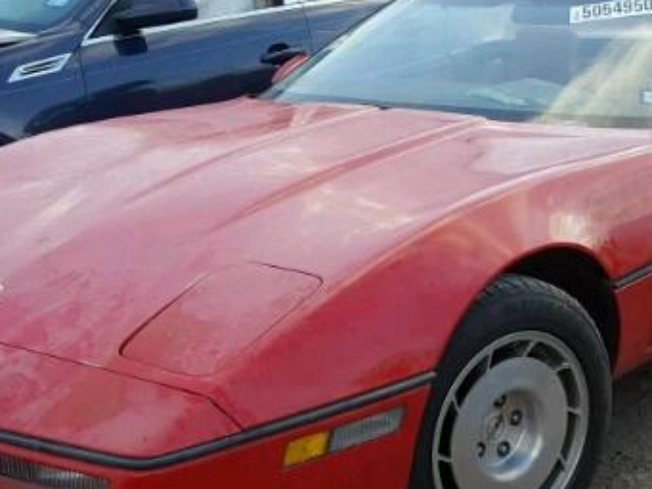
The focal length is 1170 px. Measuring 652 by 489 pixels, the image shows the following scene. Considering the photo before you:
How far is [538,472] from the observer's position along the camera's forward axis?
2.61 metres

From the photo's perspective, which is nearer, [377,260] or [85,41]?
[377,260]

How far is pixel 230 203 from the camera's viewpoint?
102 inches

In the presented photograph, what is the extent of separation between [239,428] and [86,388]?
29cm

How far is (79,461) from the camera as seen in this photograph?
1.99 m

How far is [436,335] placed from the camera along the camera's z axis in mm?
2280

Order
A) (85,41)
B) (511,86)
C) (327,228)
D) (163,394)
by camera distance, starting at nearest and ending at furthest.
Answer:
1. (163,394)
2. (327,228)
3. (511,86)
4. (85,41)

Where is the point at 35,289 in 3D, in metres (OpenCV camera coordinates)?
(-0.59, 0.09, 2.37)

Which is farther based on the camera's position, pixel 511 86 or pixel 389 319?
pixel 511 86

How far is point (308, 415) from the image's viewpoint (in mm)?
2089

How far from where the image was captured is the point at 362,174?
106 inches

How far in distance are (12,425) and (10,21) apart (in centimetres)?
285

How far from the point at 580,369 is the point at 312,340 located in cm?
83

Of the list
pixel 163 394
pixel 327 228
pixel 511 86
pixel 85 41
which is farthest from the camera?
pixel 85 41

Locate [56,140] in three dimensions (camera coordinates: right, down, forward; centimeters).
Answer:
(-76, -29, 331)

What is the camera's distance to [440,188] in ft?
8.49

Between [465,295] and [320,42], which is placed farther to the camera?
[320,42]

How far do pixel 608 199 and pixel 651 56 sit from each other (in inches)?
31.2

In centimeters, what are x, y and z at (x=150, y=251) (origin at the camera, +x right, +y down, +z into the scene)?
(-36, 1, 243)

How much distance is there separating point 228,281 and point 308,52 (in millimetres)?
2922

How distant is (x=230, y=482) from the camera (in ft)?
6.64

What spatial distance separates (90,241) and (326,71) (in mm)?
1483

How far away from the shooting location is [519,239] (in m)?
2.52
